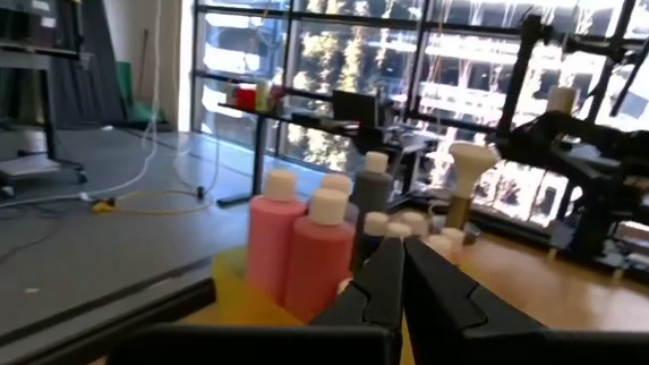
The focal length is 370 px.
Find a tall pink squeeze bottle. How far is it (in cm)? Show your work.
Location: (275, 206)
Endpoints: (257, 288), (286, 170)
Apparent span = √((286 − 257)² + (288 − 170)²) = 122 px
Real span ≈ 11.0 cm
Distance = focal length × real span ÷ apparent span = 370 × 11.0 ÷ 122 = 33.4 cm
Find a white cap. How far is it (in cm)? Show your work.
Location: (329, 202)
Endpoints: (324, 224), (331, 190)
Apparent span = √((331 − 324)² + (224 − 190)²) = 35 px
Real span ≈ 2.9 cm
Distance = focal length × real span ÷ apparent span = 370 × 2.9 ÷ 35 = 30.7 cm
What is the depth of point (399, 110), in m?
3.49
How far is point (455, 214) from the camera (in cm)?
69.3
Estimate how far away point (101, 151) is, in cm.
348.4
